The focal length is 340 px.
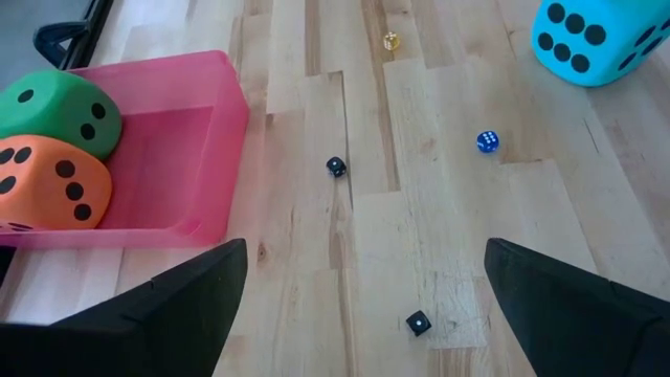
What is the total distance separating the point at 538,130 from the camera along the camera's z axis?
0.983 ft

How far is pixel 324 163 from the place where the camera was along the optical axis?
0.327 metres

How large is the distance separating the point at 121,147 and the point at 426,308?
0.370 metres

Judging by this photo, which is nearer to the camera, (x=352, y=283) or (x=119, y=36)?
(x=352, y=283)

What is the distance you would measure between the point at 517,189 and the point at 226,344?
0.269 m

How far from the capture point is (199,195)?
27.3cm

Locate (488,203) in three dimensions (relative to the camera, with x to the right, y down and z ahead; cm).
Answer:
(12.5, 1.0, 28.0)

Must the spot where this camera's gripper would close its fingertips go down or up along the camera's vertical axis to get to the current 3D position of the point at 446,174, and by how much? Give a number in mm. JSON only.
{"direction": "up", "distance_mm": 34}

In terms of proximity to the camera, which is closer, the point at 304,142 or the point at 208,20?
the point at 304,142

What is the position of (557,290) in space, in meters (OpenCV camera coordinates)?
(0.050, 0.023, 0.077)

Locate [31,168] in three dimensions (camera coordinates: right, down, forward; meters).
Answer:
(-0.260, -0.020, 0.285)

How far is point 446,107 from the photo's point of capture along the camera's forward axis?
0.329m

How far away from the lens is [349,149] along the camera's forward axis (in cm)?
32.9

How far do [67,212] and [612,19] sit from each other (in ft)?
1.599

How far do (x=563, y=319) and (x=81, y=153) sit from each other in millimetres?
391

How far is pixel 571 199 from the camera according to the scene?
268 millimetres

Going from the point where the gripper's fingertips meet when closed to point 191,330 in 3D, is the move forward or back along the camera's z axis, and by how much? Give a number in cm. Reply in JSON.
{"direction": "back", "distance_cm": 3.6}

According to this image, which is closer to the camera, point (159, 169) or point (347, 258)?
point (347, 258)

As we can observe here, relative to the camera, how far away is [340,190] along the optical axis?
1.022 feet

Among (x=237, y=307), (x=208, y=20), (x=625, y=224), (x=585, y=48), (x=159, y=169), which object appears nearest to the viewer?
(x=237, y=307)

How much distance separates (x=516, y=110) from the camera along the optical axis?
31.3 centimetres

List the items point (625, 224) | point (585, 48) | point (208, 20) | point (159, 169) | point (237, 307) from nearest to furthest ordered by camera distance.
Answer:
1. point (237, 307)
2. point (625, 224)
3. point (585, 48)
4. point (159, 169)
5. point (208, 20)

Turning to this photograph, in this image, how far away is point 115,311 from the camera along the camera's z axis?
61 millimetres

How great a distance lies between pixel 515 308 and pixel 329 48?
36.7cm

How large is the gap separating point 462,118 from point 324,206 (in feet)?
0.507

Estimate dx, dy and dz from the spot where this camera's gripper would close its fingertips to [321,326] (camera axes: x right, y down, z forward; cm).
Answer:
(-2.3, 8.5, 15.4)

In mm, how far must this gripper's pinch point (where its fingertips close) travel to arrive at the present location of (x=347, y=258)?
177
